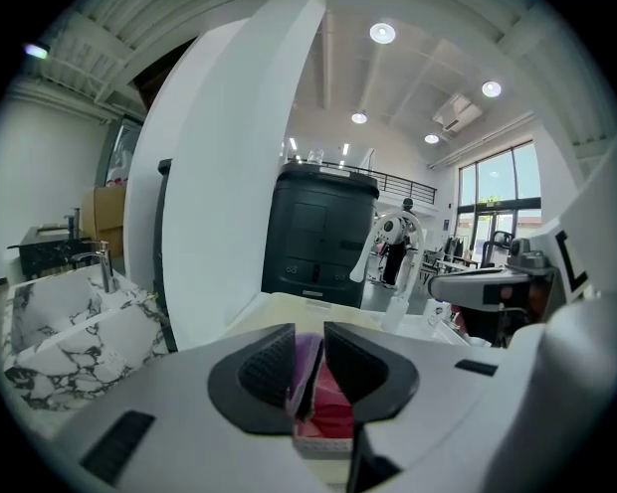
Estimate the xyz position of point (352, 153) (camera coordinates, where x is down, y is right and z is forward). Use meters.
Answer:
(-3.614, 1.709, 5.164)

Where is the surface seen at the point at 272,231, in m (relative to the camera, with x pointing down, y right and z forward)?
(-0.073, -0.171, 0.696)

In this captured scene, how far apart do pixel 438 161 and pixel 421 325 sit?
281.89 inches

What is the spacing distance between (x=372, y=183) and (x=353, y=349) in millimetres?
701

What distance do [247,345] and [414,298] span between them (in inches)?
103.23

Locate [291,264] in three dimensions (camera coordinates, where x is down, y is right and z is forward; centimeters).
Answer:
(8.6, -8.1, 68.9)

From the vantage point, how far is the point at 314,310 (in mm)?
388

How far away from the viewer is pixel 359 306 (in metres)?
0.76

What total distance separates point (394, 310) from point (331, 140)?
6.31 metres

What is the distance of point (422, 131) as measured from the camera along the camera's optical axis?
3896 mm

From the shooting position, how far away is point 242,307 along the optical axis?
0.43m

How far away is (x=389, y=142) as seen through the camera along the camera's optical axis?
4.62 m

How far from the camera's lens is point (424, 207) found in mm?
5085

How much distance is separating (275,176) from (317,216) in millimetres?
259

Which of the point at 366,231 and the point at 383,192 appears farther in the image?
the point at 383,192

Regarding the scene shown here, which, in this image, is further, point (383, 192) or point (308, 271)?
point (383, 192)

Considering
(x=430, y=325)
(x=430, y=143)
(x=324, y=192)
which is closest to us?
(x=430, y=325)

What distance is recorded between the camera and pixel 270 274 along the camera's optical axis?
703 millimetres

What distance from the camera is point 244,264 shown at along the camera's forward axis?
40.0 cm

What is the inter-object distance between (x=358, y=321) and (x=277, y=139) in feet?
1.94

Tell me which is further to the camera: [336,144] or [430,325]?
[336,144]

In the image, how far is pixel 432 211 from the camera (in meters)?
5.00

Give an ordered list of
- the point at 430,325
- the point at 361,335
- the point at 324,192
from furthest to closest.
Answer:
the point at 324,192 → the point at 430,325 → the point at 361,335
